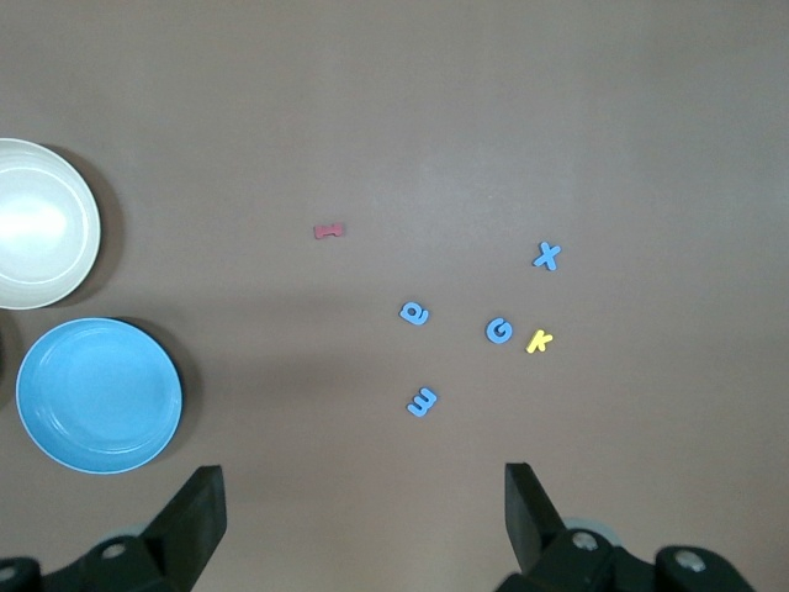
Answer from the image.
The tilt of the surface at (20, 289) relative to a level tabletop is 29°.
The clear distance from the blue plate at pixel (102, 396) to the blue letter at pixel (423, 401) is 28 cm.
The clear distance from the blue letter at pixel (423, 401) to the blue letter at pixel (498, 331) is 10 cm.
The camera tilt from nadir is 7°.
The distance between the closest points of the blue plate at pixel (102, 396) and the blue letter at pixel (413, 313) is 29 cm.
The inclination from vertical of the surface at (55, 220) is 89°.
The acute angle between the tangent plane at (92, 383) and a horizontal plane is 1°.
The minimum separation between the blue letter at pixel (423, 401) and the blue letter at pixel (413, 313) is 8 cm.
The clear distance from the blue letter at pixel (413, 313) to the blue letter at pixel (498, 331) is 8 cm.
